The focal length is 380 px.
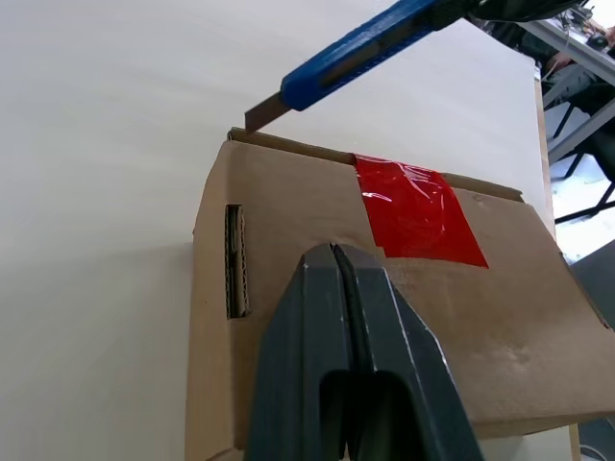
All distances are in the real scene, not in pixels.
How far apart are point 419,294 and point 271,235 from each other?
4.6cm

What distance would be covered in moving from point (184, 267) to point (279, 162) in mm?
62

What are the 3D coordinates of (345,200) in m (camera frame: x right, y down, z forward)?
(0.013, -0.010, 0.124)

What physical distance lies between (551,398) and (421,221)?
0.209 feet

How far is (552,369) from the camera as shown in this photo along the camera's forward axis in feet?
0.359

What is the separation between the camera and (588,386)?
10.9 cm

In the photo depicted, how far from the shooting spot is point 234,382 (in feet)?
0.249

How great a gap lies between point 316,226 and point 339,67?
5.0 cm

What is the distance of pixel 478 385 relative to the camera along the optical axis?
0.096m

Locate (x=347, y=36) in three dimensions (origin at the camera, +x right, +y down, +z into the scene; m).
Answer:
(0.013, -0.060, 0.115)

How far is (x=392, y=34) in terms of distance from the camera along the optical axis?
11.0 cm

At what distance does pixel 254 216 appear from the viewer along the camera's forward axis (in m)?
0.108

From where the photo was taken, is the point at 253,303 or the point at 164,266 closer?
the point at 253,303

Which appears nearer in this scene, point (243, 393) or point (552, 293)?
point (243, 393)

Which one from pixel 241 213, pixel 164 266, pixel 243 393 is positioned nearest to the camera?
pixel 243 393

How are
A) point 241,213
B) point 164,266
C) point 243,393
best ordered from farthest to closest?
point 164,266, point 241,213, point 243,393

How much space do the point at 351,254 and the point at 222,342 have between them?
0.119 feet

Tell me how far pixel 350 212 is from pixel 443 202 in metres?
0.045

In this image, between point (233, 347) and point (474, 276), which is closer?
point (233, 347)

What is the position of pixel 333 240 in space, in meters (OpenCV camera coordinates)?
(0.008, 0.003, 0.110)

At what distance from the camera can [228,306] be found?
0.288ft

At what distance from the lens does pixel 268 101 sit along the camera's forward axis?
4.97 inches

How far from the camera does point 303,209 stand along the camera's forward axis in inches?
4.51
